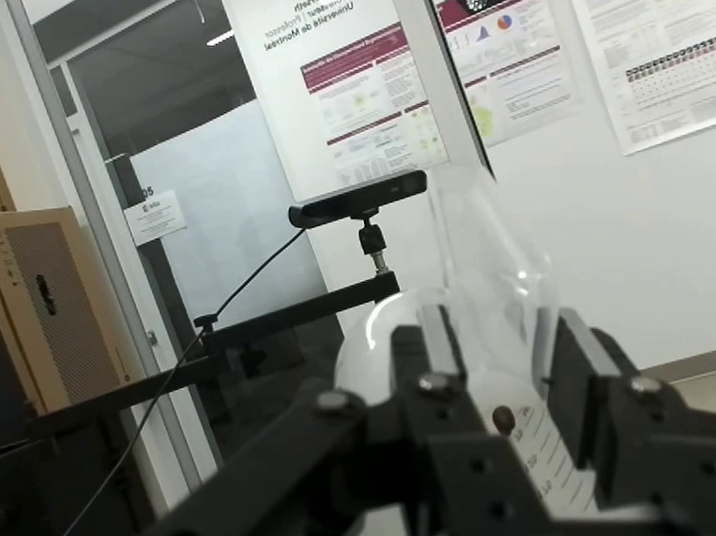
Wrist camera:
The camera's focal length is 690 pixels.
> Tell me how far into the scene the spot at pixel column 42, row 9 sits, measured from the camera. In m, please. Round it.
3.23 m
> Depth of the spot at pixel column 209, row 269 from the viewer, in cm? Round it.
357 cm
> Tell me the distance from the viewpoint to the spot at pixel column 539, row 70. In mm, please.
2972 mm
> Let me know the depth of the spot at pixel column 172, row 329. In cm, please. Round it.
363 cm
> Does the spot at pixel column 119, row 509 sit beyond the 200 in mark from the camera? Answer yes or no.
no
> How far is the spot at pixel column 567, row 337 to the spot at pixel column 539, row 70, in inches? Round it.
120 in
